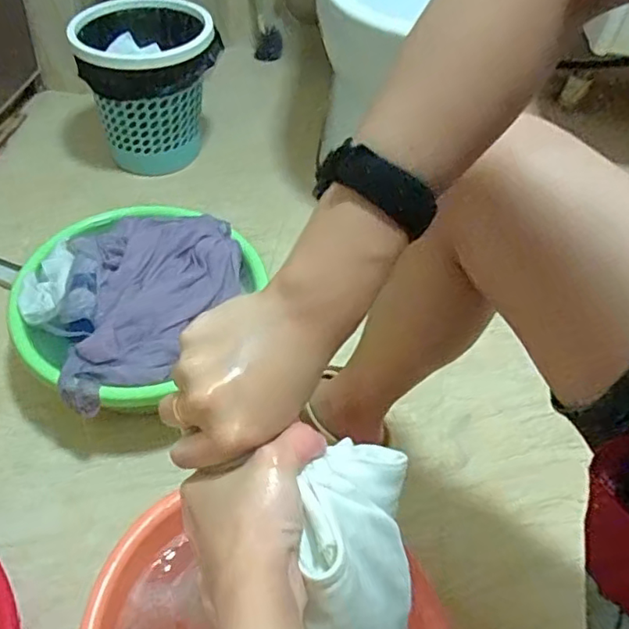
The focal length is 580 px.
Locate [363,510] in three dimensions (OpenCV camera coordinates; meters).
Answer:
(0.024, 0.107, 0.328)

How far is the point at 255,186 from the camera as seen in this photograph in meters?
1.246

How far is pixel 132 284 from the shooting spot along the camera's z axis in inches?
31.05

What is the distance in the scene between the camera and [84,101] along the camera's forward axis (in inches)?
51.04

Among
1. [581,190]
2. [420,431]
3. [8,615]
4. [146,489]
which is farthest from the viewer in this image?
[581,190]

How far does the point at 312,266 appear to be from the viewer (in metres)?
0.317

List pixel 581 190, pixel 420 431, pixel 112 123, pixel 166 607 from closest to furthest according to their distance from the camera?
pixel 166 607 < pixel 420 431 < pixel 112 123 < pixel 581 190

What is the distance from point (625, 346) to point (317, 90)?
883 mm

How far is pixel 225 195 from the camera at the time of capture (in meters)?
1.203

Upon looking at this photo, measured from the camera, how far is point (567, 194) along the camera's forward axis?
1.357m

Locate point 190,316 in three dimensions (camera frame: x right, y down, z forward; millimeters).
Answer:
(-173, 2, 769)

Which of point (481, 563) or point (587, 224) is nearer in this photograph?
point (481, 563)

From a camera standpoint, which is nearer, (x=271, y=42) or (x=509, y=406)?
(x=509, y=406)

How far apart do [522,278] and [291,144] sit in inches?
23.89

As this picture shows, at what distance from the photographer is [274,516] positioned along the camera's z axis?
28.3 centimetres

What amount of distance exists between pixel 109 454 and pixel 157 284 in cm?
24.5

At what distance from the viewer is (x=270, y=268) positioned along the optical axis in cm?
106.8

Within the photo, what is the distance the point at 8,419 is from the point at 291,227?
61.9 cm

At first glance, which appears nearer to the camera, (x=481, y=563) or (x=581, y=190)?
(x=481, y=563)

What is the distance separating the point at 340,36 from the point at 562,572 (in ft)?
3.277

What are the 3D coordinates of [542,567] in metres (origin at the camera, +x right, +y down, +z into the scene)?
(0.271, 0.309, 0.773)

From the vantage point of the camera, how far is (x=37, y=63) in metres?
1.325

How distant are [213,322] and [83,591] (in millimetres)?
528
